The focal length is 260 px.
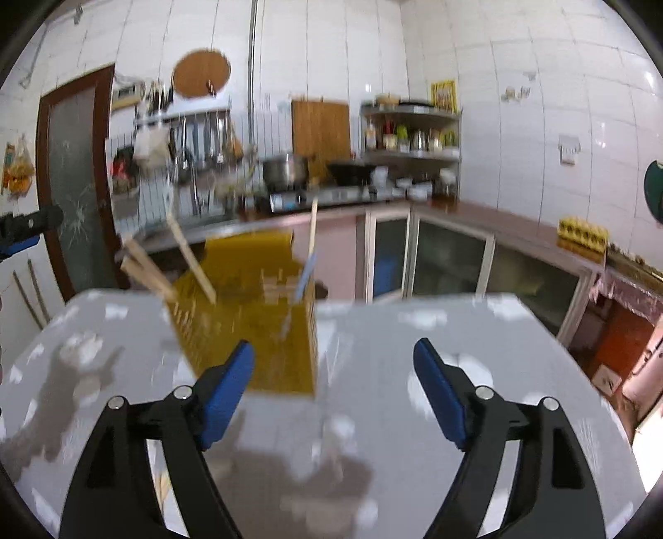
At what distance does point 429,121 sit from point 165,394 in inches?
80.88

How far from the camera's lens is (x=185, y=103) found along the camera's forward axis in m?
1.050

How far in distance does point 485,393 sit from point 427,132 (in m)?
1.983

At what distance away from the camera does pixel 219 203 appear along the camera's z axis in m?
1.372

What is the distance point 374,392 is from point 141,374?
31.6 cm

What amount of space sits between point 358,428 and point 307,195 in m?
1.089

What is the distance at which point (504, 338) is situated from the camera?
12.75 inches

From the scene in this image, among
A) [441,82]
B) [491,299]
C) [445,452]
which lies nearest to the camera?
[445,452]

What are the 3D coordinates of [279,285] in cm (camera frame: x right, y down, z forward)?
(-6.2, 1.5, 29.1)

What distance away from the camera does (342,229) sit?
4.284 ft

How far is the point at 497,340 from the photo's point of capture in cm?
32.2

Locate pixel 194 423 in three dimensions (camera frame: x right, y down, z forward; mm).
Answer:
(-43, 47, 60)

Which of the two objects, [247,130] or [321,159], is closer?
[247,130]

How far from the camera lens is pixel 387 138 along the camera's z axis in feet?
5.284

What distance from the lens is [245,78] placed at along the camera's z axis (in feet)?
3.889

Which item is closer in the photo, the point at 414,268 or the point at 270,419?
the point at 270,419

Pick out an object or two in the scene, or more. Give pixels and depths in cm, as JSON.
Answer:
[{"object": "grey patterned table", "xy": [392, 359], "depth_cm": 31.1}, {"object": "yellow slotted utensil holder", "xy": [248, 315], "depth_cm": 22.0}, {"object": "corner shelf", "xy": [410, 136], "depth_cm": 165.2}]

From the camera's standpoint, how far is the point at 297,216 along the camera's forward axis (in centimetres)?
109.7
